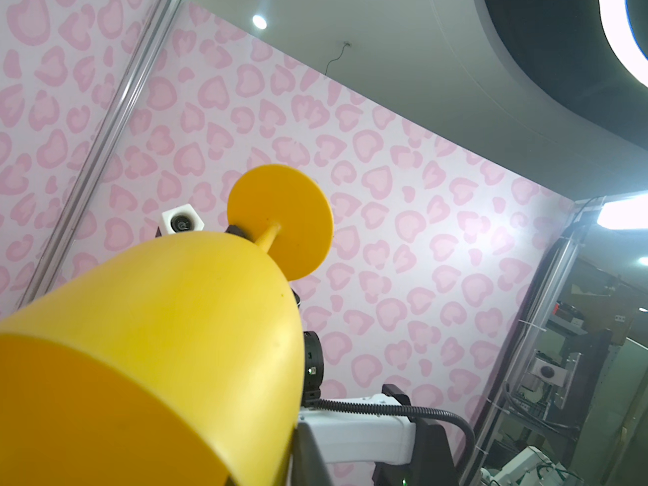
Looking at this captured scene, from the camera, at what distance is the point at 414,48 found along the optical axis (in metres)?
2.25

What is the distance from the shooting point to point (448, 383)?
0.81m

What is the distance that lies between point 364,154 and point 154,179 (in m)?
0.49

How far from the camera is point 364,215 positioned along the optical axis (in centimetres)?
80.5

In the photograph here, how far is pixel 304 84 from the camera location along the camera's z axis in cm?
78.6

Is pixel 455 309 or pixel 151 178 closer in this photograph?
pixel 151 178

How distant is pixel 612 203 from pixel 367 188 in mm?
465

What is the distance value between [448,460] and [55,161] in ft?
2.55

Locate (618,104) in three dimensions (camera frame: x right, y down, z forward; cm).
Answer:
(174.1, -77.3, 231.9)

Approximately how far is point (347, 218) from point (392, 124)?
9.14 inches

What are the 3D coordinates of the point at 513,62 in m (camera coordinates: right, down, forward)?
(1.110, -1.014, 2.224)

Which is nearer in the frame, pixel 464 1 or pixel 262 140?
pixel 262 140

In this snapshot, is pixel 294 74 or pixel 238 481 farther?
pixel 294 74

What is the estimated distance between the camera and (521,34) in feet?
7.07

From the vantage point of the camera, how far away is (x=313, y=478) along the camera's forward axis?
0.229ft

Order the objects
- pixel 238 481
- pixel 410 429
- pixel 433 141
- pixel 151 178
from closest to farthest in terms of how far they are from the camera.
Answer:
pixel 238 481 < pixel 410 429 < pixel 151 178 < pixel 433 141

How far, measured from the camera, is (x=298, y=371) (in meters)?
0.10

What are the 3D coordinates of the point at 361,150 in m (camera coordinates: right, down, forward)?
(0.080, -0.201, 0.808)

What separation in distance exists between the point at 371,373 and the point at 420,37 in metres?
2.04

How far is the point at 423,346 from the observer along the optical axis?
0.81 m

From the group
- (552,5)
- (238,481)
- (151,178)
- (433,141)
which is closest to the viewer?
(238,481)

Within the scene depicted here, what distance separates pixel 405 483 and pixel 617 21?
6.792ft

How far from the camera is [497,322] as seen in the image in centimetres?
83.4
